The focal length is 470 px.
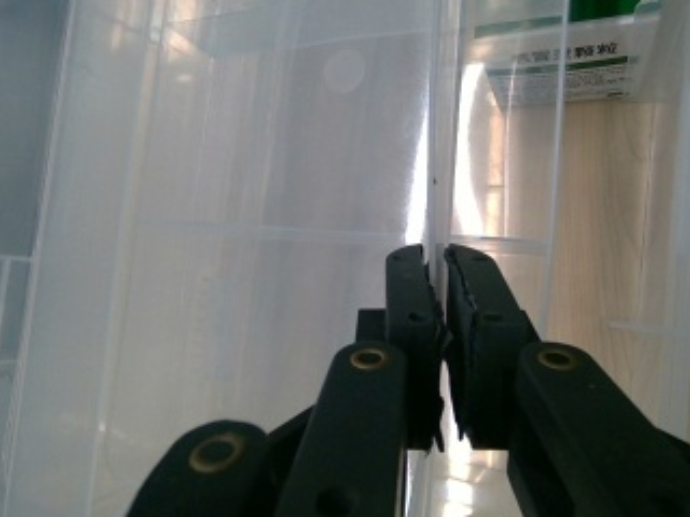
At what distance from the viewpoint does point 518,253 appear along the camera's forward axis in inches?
10.26

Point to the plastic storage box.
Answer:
[255, 216]

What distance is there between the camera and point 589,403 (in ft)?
0.19

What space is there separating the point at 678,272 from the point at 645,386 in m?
0.10

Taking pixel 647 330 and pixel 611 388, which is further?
pixel 647 330

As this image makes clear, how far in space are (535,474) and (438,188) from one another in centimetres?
8.1

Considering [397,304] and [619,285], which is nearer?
[397,304]

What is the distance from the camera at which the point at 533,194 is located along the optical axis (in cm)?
26.0

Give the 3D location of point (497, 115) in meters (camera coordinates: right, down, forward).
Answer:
(0.092, -0.087, 0.275)

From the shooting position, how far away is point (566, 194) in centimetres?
25.2

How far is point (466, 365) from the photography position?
8.1cm

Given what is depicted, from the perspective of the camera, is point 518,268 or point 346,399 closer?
point 346,399

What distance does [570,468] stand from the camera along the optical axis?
53 mm

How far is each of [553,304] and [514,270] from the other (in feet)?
0.09

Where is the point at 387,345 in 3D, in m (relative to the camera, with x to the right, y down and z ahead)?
(0.007, 0.014, 0.076)

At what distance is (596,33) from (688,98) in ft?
0.18

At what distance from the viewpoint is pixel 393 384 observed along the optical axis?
2.61 inches

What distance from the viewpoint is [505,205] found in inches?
10.52
